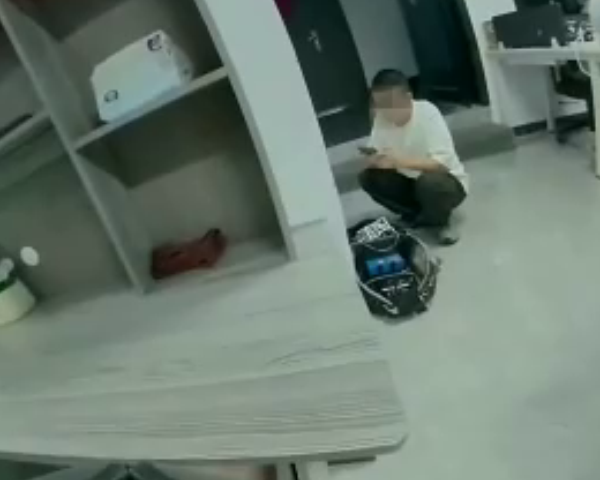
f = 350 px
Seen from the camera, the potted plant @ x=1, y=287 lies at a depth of 537 mm.
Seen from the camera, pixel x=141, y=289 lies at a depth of 527 mm.
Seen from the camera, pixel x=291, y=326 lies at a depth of 387 mm.
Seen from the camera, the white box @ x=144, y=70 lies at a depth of 433 mm.
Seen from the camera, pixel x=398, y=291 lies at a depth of 1500 mm.
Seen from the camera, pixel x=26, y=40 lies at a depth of 373 mm.
